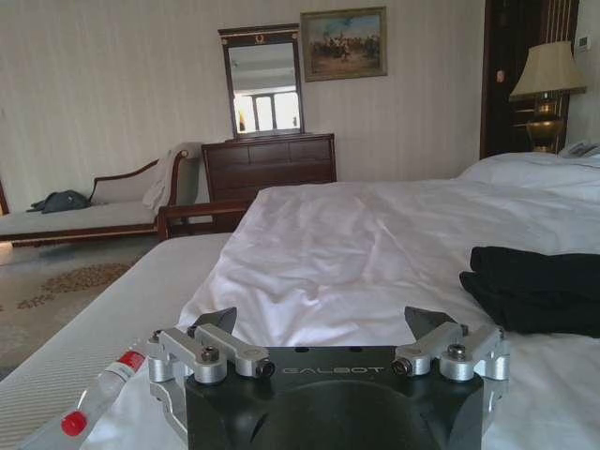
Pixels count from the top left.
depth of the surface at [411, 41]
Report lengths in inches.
It's 139.9 inches away.

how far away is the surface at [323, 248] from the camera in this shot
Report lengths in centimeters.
The surface at [323, 248] sits about 81.2 centimeters away.

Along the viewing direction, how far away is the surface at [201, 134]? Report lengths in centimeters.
About 365.2 centimeters from the camera.

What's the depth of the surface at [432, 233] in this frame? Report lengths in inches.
I'd estimate 34.2 inches.

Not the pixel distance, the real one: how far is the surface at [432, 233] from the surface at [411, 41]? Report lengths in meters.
I get 3.336 meters.

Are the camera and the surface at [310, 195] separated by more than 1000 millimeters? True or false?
True.

